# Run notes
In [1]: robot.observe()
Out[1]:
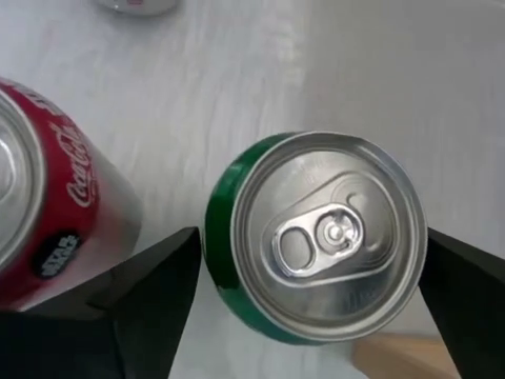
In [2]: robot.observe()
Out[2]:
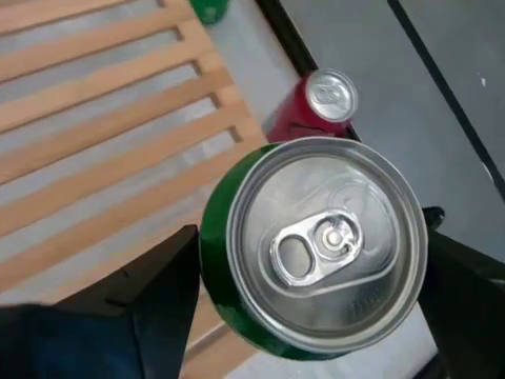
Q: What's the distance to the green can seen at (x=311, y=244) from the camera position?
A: It's 3.4 inches away.
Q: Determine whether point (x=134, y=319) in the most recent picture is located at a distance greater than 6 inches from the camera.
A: No.
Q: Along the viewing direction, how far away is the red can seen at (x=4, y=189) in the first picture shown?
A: Approximately 3.1 inches.
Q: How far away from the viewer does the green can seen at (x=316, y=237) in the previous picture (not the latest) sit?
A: The green can seen at (x=316, y=237) in the previous picture (not the latest) sits about 3.4 inches away.
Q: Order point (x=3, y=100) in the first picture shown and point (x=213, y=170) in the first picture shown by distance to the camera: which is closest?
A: That would be point (x=3, y=100) in the first picture shown.
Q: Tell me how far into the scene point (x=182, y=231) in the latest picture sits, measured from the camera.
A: Close to 4.0 inches.
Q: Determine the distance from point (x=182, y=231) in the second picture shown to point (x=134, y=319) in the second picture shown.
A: Estimated: 1.6 inches.
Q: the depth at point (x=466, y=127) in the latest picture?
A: I'd estimate 66.0 inches.
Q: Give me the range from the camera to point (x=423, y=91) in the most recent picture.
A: 64.7 inches from the camera.
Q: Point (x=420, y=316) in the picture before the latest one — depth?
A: 8.7 inches, roughly.
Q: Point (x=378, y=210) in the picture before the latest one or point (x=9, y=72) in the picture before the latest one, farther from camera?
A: It would be point (x=9, y=72) in the picture before the latest one.
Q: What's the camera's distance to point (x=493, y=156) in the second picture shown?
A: 66.6 inches or so.
